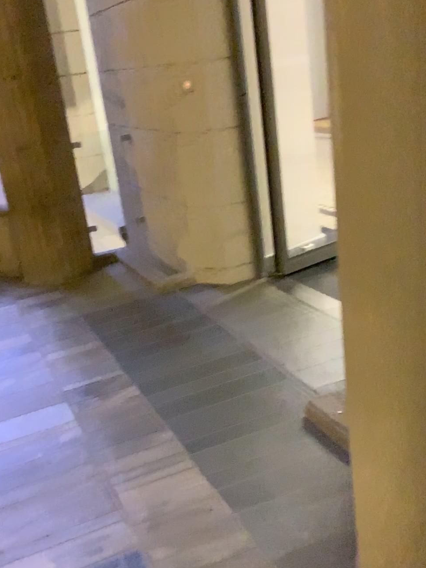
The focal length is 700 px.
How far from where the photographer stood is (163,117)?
4296mm

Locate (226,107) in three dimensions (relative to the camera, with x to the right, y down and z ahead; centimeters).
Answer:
(8, -102, 413)

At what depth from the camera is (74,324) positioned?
4.05 metres

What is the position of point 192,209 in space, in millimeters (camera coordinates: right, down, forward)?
(-124, -463, 4411)

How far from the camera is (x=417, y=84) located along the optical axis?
4.80 ft

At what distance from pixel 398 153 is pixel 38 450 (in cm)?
193

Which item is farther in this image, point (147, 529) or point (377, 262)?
point (147, 529)

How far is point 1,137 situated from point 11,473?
8.84 feet

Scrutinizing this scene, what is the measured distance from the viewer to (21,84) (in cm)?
452

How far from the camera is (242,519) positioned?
2187 millimetres

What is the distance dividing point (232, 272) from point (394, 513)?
2733 mm

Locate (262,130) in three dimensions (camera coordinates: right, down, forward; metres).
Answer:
(0.29, -0.90, 4.19)

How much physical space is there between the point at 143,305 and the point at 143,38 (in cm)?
166

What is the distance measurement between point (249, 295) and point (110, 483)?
1.89 metres

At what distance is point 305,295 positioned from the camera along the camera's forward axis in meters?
4.04

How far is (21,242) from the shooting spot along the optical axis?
15.9 ft

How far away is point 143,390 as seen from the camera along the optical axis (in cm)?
311

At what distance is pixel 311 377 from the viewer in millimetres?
3033

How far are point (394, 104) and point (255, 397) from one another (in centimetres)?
175
